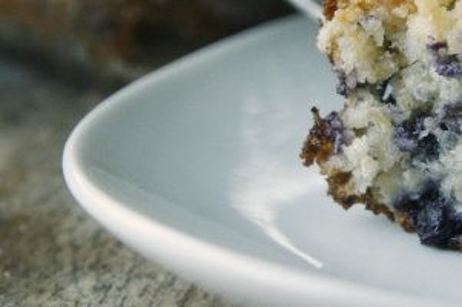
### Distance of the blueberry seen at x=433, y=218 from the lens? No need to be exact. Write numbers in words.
twelve inches

